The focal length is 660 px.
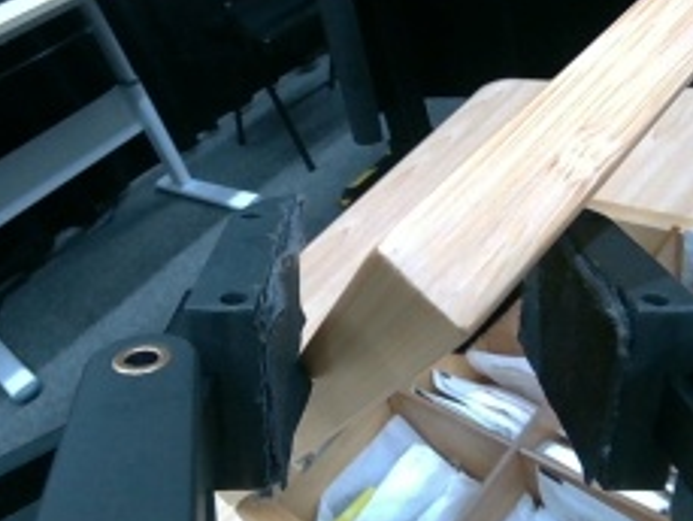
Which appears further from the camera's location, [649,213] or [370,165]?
[370,165]

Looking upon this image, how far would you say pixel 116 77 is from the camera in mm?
1956

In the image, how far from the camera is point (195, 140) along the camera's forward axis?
236.2 cm

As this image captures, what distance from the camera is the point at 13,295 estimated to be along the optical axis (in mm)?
2005

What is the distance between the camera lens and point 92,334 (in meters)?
1.711

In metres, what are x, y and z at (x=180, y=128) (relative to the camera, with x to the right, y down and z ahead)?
(-0.573, -0.454, 2.294)

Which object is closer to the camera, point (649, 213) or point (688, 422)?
point (688, 422)

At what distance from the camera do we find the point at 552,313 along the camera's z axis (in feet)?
0.313

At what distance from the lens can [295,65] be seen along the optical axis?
252.5 centimetres

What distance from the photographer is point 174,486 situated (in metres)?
0.055

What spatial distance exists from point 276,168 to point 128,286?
0.584 meters

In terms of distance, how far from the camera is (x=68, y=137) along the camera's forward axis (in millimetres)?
1940

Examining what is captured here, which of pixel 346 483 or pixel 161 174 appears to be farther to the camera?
pixel 161 174

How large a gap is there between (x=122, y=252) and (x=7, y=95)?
1.733 feet

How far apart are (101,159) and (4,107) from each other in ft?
1.285

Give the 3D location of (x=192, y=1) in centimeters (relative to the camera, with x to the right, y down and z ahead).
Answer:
(-49.9, -83.8, 215.5)

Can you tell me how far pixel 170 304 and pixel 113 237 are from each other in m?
0.508
